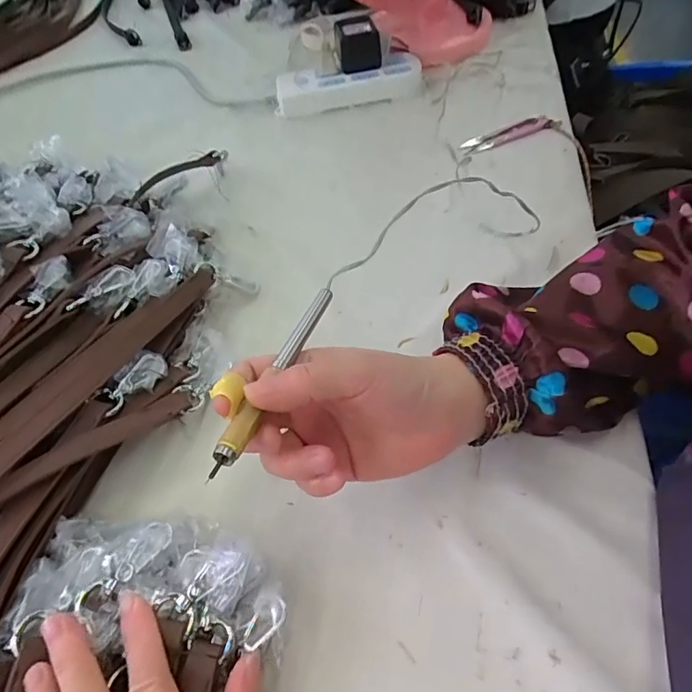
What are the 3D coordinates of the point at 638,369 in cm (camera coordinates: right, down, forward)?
(16.5, 1.3, 27.5)

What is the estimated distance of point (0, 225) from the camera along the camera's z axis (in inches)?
15.24

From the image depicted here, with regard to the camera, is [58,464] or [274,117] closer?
[58,464]

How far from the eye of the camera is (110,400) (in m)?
0.32

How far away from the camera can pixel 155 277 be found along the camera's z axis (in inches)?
14.43

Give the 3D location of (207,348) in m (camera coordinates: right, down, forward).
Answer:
(-0.106, 0.002, 0.373)

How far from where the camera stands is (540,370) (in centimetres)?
26.6

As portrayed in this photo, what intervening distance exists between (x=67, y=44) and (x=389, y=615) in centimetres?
103.1

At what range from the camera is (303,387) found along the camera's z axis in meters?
0.22

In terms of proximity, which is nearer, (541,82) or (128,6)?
(541,82)

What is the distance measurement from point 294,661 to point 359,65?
2.065 feet

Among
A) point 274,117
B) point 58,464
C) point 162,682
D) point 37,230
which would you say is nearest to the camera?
point 162,682

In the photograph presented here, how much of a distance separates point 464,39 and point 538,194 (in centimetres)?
34.0

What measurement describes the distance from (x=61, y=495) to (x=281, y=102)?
0.53 metres

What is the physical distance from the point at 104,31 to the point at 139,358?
2.668 ft

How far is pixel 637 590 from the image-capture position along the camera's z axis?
251 millimetres

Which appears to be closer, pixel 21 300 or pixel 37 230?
pixel 21 300

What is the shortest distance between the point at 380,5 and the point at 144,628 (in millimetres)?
755

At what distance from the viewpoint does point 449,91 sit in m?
0.57

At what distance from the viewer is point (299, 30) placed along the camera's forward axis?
757mm

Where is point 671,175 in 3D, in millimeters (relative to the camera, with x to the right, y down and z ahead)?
(502, -262, 748)

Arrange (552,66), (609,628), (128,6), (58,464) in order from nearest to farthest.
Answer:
(609,628)
(58,464)
(552,66)
(128,6)

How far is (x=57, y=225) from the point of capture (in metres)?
0.40
